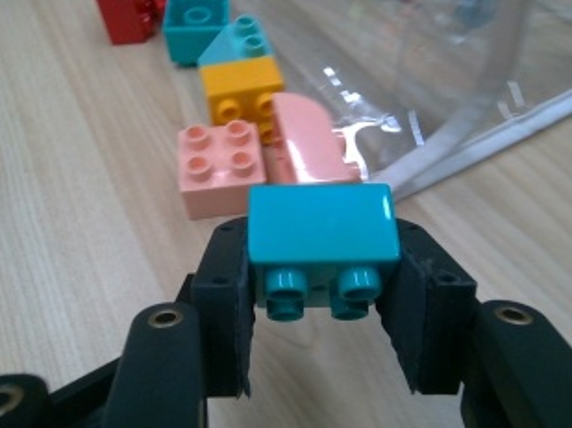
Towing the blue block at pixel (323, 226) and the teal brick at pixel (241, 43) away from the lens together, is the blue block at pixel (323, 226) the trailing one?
yes

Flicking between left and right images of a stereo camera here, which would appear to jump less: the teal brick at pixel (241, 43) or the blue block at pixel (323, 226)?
the teal brick

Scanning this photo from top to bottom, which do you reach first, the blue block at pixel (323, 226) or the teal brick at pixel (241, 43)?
the teal brick

